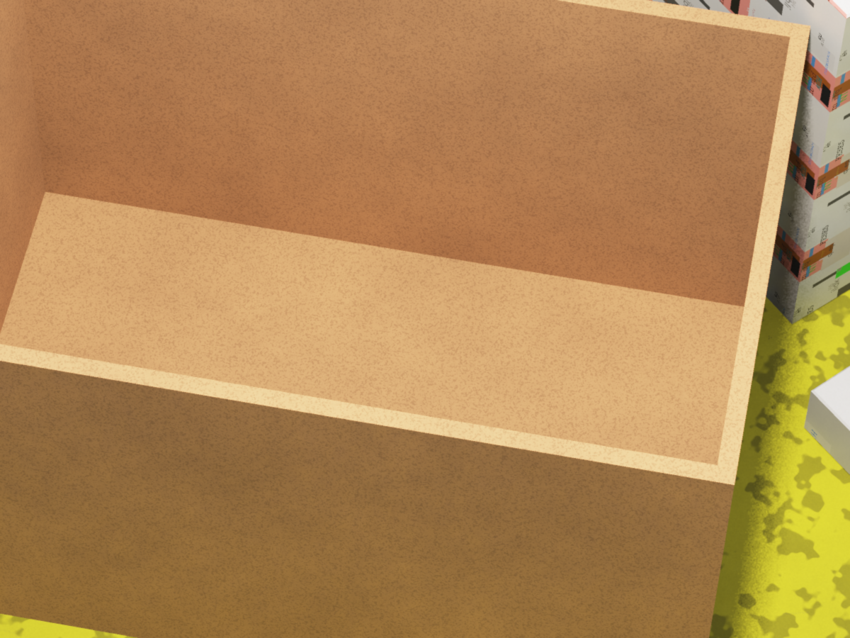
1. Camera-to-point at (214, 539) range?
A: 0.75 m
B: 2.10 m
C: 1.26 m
C
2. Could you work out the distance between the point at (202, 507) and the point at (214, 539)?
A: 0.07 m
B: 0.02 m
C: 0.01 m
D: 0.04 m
B
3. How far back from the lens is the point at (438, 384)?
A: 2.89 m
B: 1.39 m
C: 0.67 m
B
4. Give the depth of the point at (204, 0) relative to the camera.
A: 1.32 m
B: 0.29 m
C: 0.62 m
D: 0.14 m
A
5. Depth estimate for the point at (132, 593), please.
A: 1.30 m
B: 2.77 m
A
